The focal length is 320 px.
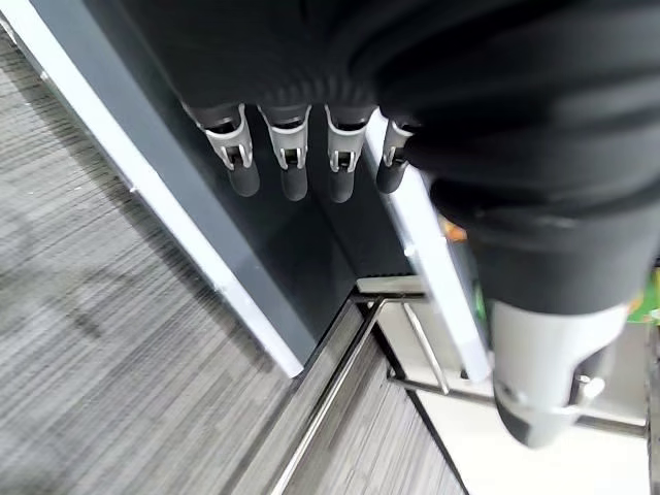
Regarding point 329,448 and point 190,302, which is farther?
point 329,448

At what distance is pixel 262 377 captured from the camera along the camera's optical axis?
2.728ft

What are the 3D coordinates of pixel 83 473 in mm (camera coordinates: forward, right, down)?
(551, -425, 344)

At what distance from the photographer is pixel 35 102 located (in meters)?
0.531

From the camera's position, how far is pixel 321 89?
2.72 inches

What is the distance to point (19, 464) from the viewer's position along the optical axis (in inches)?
19.30

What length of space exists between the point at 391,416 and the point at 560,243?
1353 millimetres

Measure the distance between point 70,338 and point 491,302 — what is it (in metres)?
0.685

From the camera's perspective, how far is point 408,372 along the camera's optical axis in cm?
124.3

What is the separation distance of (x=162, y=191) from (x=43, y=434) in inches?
16.81

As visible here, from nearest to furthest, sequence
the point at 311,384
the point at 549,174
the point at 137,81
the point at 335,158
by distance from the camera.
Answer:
the point at 549,174 → the point at 335,158 → the point at 137,81 → the point at 311,384

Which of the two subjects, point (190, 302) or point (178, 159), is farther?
point (190, 302)

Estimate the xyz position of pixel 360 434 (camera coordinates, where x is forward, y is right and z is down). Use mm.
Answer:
(1114, 82, 562)

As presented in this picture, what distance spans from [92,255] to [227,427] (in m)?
0.461

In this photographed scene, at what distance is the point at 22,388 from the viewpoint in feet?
1.641

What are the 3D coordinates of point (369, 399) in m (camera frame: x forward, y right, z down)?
(1.169, 0.119, 0.467)

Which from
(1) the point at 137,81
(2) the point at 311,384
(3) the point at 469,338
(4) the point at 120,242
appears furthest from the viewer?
(2) the point at 311,384

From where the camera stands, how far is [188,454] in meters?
0.684

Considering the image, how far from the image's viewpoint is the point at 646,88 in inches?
1.52

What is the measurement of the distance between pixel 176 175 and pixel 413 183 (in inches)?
15.64

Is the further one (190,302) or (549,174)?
(190,302)

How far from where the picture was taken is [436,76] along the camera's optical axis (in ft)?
0.155
